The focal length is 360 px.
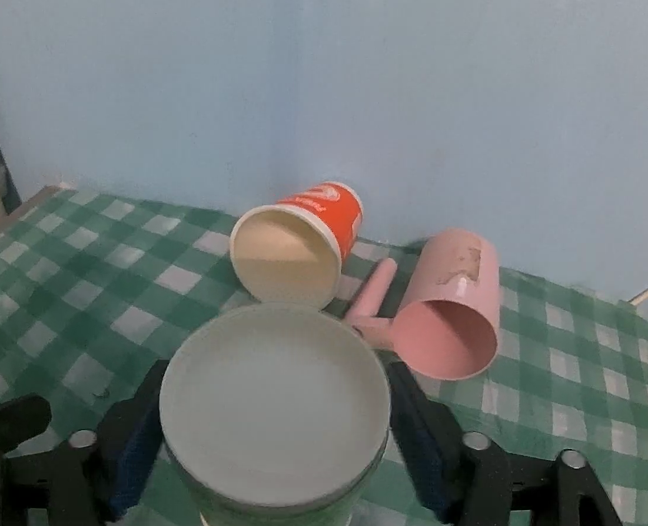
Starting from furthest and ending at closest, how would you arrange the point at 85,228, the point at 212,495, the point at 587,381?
the point at 85,228 → the point at 587,381 → the point at 212,495

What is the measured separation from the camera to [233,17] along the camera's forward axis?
0.252 metres

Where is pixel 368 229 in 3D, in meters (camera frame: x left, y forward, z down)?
(-0.044, 0.357, -0.033)

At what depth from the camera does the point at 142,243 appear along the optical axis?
0.328m

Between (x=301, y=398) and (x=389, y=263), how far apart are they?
0.782ft

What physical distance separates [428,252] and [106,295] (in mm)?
265

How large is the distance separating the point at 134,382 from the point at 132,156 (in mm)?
271

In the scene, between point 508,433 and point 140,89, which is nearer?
point 508,433

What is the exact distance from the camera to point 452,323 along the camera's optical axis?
27.4 cm

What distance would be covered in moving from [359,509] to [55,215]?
438 millimetres

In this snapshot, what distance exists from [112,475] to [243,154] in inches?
12.47

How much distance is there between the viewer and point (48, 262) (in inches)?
11.39

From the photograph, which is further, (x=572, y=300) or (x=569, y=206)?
(x=572, y=300)

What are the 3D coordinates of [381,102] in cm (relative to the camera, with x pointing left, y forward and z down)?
(-4.9, 27.8, -13.2)

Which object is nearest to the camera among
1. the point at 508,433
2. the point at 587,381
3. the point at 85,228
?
the point at 508,433

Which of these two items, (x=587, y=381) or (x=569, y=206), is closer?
(x=587, y=381)

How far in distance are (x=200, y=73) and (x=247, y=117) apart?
0.063 metres

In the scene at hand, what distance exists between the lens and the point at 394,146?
299 millimetres

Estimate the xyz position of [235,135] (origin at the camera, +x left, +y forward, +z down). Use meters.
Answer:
(0.082, 0.324, -0.123)

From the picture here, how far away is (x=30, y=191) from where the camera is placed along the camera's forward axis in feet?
1.459

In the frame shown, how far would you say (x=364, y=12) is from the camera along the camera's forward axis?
0.764ft

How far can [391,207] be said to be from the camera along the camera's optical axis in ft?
1.104

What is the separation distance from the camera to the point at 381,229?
0.354 m
